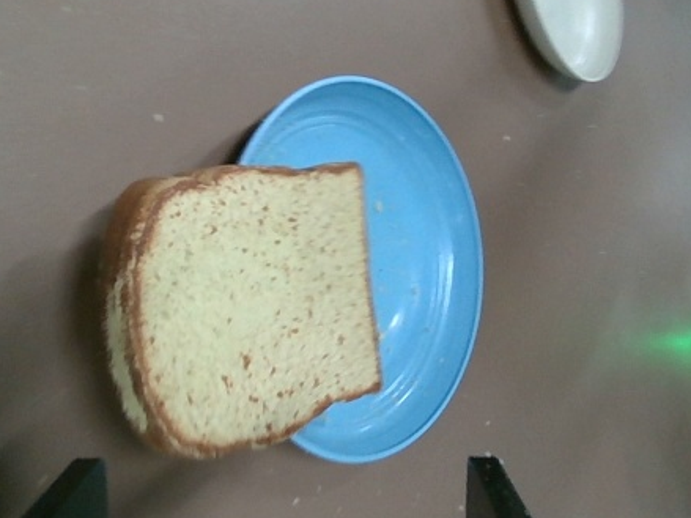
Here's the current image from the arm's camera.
[request] Where do I need to move, side to side and up and down, to be pointing at the slice at pixel (x=246, y=310)?
(A) 2.0 centimeters to the left and 3.0 centimeters down
(B) 2.0 centimeters to the left and 3.0 centimeters up
[reply] B
[request] Where do I need to move, side to side and up and down, to be pointing at the blue plate at pixel (x=432, y=218)?
(A) 7.5 centimeters to the right and 5.6 centimeters down
(B) 7.5 centimeters to the right and 5.6 centimeters up
(C) 7.5 centimeters to the left and 5.6 centimeters up
(D) 7.5 centimeters to the left and 5.6 centimeters down
[reply] B
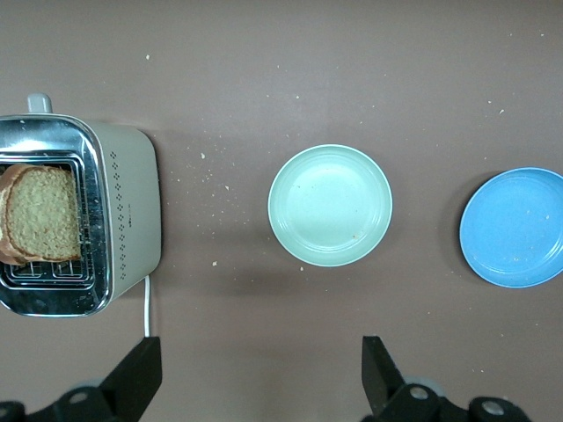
[request] Where do I need to move, side to side and up and down, to be pointing at the bread slices?
(A) 25.6 centimeters to the left and 3.3 centimeters down
(B) 25.6 centimeters to the right and 3.3 centimeters down
(C) 25.6 centimeters to the left and 3.3 centimeters up
(D) 25.6 centimeters to the right and 3.3 centimeters up
[reply] C
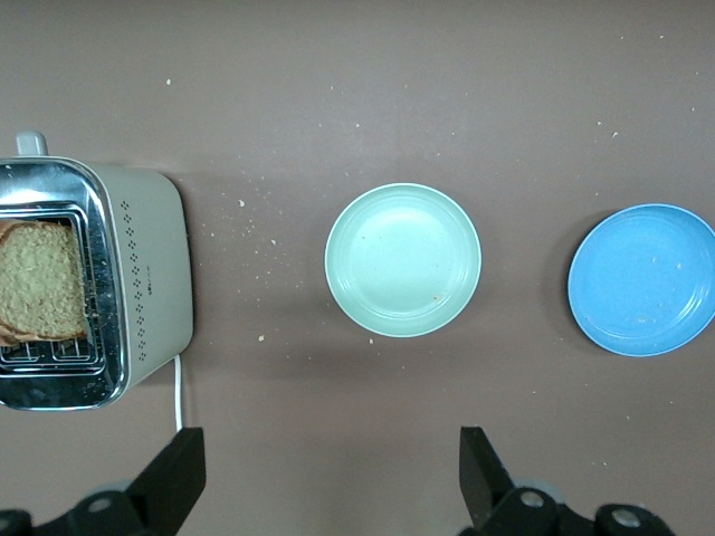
[request] Where do I need to move, side to side and up and down, to be pointing at the pale green plate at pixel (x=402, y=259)?
(A) 6.4 centimeters to the left and 4.4 centimeters up
(B) 6.4 centimeters to the right and 4.4 centimeters up
(C) 6.4 centimeters to the left and 4.4 centimeters down
(D) 6.4 centimeters to the right and 4.4 centimeters down
[reply] B
